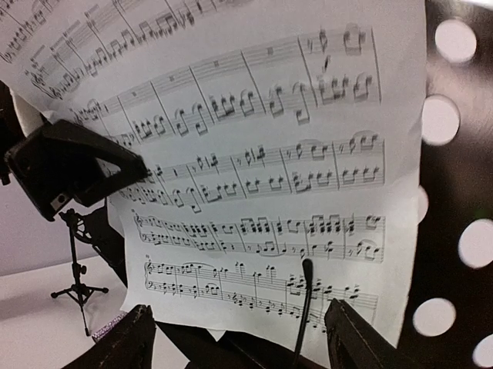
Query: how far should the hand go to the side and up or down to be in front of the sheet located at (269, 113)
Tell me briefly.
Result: 0.013 m to the right and 0.068 m up.
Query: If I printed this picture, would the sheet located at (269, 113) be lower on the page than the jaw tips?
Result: No.
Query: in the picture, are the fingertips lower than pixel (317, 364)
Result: No.
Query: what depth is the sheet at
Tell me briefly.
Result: 0.105 m, roughly.
